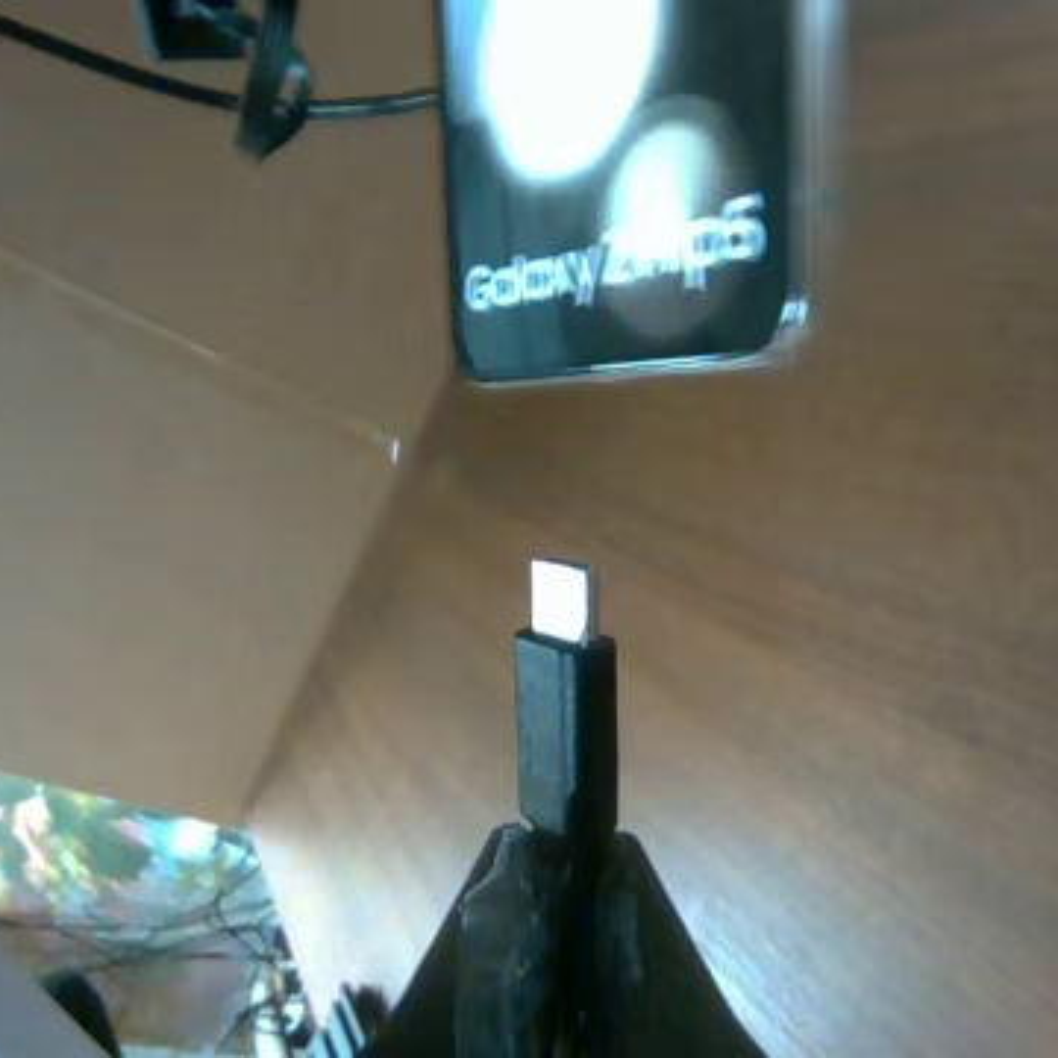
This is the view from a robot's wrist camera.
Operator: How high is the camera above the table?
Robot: 32.3 centimeters
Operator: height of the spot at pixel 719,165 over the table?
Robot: 27.0 centimeters
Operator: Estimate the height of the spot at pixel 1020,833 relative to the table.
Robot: 0.0 centimeters
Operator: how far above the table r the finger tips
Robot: 26.1 centimeters
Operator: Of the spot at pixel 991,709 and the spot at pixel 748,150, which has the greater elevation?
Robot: The spot at pixel 748,150
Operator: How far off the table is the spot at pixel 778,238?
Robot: 26.5 centimeters
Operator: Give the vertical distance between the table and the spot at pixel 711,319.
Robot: 26.3 centimeters
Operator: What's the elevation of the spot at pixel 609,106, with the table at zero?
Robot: 27.7 centimeters
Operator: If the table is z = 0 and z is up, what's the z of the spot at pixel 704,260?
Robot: 26.6 centimeters
